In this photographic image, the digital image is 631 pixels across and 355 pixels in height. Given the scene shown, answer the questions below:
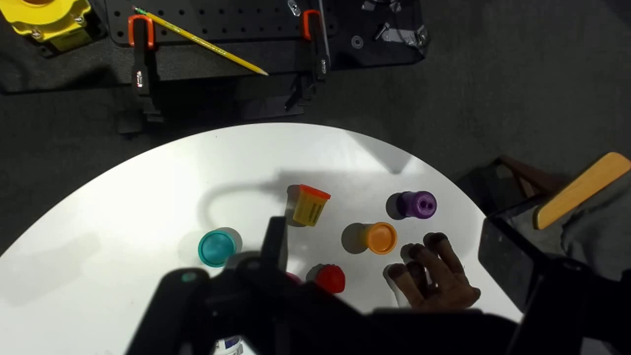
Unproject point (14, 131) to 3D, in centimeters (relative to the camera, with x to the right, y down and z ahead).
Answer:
(-91.8, -14.6, 110.1)

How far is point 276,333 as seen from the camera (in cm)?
9.7

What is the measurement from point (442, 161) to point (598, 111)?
2.731 ft

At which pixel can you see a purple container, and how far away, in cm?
(419, 205), 58.5 cm

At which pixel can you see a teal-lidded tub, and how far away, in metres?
(217, 247), 0.502 metres

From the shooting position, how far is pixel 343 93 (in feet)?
4.372

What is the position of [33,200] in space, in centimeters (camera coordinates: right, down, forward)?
(-86.1, 6.5, 110.3)

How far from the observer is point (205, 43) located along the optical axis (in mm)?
514

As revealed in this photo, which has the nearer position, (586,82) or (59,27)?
(59,27)

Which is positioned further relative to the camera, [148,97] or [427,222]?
[427,222]

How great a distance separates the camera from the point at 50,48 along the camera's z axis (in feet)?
1.571

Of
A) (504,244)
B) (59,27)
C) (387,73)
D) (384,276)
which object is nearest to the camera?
(504,244)

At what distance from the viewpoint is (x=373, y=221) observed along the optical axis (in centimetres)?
61.8

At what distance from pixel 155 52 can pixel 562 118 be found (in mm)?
1692

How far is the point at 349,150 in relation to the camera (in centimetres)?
60.9

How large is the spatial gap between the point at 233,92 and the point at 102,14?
511mm

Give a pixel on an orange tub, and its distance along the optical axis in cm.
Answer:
(381, 237), 56.5 cm

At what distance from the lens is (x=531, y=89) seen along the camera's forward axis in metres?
1.544

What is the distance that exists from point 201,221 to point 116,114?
767 mm

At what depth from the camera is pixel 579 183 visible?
871 mm
